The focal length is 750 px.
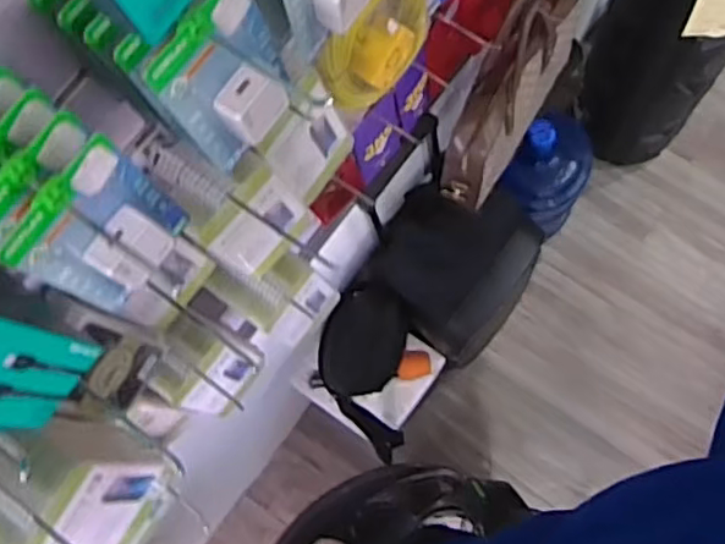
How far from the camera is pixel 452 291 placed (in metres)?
1.41

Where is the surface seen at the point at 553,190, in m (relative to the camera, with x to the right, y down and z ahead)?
(0.419, -0.179, 1.600)

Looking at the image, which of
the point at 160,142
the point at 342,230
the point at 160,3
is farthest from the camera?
the point at 342,230

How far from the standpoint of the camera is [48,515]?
0.59 meters

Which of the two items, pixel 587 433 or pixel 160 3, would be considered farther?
pixel 587 433

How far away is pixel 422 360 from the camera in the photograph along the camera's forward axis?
5.109 feet

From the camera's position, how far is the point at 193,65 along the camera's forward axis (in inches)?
17.80

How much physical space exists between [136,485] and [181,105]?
1.239ft

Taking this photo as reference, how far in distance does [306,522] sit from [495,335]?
2.768 feet

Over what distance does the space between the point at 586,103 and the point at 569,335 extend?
23.07 inches

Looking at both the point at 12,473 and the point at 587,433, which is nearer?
the point at 12,473

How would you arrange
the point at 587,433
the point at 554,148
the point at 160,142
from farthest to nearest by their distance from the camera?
the point at 587,433 → the point at 554,148 → the point at 160,142

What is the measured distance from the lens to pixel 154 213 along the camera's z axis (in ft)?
1.69

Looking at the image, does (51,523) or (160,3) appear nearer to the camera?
(160,3)

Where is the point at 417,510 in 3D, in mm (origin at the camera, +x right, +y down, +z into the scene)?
(104, 434, 1367)

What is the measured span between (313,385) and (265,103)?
112.5 centimetres

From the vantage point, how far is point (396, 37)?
834 mm

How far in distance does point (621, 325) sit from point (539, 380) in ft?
0.79

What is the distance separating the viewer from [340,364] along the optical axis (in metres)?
1.47

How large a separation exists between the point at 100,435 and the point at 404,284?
814 mm

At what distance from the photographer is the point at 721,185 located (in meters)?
1.81

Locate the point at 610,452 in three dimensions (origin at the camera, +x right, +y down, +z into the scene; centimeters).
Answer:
(58.5, 42.6, 171.0)

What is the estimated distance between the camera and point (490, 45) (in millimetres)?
1050
